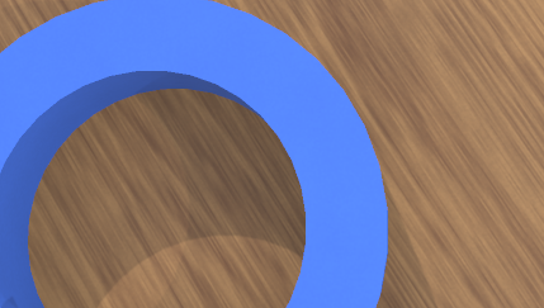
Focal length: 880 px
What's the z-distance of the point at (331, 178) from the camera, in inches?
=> Approx. 8.0 in
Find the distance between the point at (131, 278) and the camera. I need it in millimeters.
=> Approx. 233 mm
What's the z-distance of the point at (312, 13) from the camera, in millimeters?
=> Approx. 234 mm
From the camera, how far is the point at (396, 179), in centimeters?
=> Approx. 22.6 cm
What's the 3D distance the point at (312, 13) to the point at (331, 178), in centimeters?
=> Approx. 5.3 cm
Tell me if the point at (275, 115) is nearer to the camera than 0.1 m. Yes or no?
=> No
